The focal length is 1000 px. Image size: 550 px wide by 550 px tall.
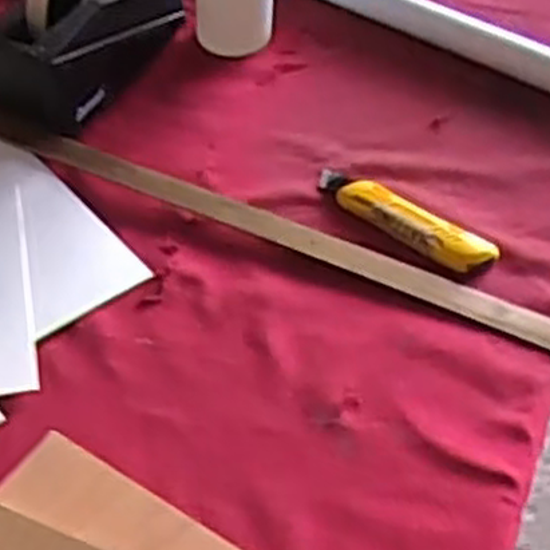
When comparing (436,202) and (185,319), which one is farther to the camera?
(436,202)

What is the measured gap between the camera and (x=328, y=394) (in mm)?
668

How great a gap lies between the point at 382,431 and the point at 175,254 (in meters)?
0.211

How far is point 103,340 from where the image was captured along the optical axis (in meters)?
0.699

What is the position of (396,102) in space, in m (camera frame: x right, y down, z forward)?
(0.105, -0.148, 0.881)

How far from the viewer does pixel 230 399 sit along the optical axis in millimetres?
662

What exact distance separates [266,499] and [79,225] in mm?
276

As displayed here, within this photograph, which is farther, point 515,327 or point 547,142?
point 547,142

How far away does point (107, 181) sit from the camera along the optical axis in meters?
0.795

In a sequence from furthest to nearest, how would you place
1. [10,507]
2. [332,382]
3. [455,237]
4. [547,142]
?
1. [547,142]
2. [455,237]
3. [332,382]
4. [10,507]

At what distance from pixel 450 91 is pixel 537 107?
0.074 meters

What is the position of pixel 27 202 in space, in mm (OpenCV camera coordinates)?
(-194, -57, 780)

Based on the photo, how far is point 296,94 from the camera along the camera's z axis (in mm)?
891

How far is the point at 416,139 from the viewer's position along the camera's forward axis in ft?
2.790

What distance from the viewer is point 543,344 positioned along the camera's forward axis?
2.315 ft

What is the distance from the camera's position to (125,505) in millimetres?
608

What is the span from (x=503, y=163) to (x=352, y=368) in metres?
0.248

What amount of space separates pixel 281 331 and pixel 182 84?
30.2 cm

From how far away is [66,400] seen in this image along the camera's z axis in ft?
2.171

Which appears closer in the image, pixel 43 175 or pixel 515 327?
pixel 515 327

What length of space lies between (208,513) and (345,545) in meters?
0.086

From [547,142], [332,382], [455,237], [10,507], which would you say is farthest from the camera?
[547,142]

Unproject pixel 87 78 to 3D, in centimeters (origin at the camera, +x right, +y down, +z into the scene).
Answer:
(-15.7, -16.5, 84.4)
